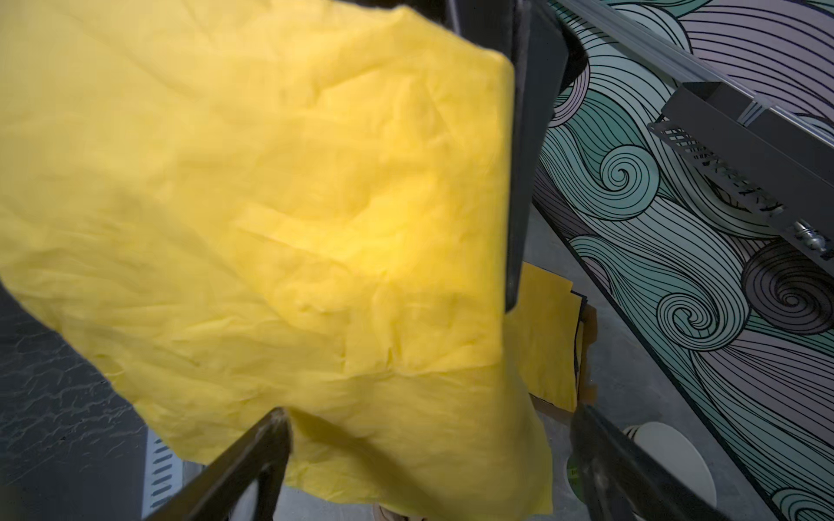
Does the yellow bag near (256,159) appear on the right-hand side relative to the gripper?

no

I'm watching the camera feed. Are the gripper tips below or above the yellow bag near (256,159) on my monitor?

below

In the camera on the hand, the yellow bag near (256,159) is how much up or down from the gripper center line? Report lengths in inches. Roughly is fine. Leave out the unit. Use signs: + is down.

-3

